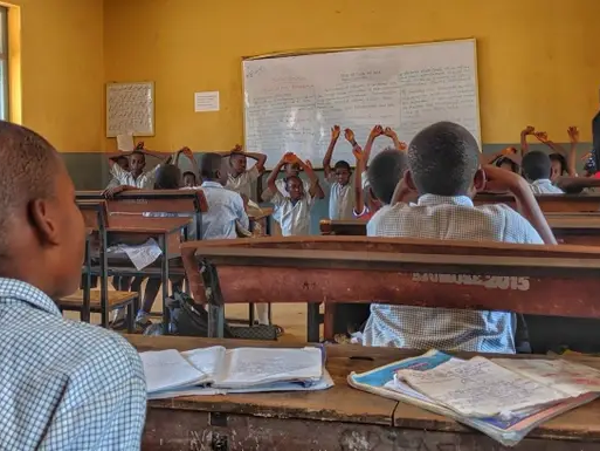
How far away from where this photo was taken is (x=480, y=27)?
8045mm

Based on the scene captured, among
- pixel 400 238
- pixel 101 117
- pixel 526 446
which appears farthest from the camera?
pixel 101 117

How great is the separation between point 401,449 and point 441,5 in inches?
298

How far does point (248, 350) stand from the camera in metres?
1.52

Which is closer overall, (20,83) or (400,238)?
(400,238)

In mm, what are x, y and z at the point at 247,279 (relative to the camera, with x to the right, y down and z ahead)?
(-129, 132, 1919)

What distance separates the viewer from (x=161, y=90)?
9347 mm

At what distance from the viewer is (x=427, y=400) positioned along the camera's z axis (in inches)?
47.4

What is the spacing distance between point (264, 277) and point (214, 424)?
2.27 feet

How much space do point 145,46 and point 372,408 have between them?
8832 millimetres

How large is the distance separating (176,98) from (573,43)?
173 inches

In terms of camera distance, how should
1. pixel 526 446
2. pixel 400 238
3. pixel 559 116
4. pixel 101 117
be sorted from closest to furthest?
pixel 526 446 → pixel 400 238 → pixel 559 116 → pixel 101 117

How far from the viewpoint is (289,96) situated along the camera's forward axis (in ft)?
28.6

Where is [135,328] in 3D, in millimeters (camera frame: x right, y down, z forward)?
(-911, 569, 4289)

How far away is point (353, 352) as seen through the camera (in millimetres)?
1571

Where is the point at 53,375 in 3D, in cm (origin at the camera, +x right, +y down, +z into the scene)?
(-25, 15, 77)

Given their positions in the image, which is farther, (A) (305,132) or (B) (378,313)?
(A) (305,132)

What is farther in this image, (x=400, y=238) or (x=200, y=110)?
(x=200, y=110)

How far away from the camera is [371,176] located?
3820 millimetres

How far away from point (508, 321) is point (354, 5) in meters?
7.01

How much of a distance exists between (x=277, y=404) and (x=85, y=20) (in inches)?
352

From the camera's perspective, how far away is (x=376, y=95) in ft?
27.4

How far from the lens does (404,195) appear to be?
2688mm
